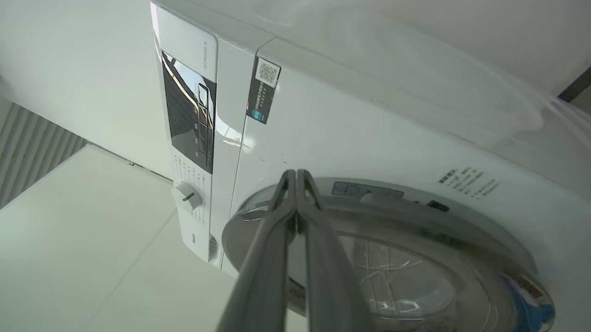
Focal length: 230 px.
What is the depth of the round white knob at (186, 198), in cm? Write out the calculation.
Actual span ≈ 5.2 cm
Endpoints: (176, 185), (194, 209)
Apparent span = √((194 - 176)² + (209 - 185)²) = 30 px
Depth = focal length · actual span / apparent span = 230 · 5.2 / 30 = 39.9 cm
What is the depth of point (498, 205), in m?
0.22
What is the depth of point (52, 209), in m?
1.21
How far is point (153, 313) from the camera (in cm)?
106.2
